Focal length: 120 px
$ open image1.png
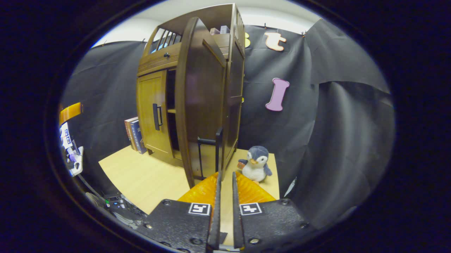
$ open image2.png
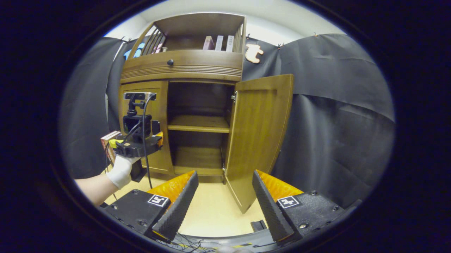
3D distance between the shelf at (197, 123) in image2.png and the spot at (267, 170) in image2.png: 38 cm
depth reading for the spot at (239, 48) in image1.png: 38 cm
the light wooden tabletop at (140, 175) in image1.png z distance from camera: 46 cm
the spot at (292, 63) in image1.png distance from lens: 65 cm
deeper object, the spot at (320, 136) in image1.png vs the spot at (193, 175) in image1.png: The spot at (320, 136) in image1.png
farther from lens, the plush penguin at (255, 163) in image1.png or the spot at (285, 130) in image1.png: The spot at (285, 130) in image1.png
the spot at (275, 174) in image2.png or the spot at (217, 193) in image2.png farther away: The spot at (275, 174) in image2.png
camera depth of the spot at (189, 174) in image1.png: 15 cm
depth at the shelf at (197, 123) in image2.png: 51 cm
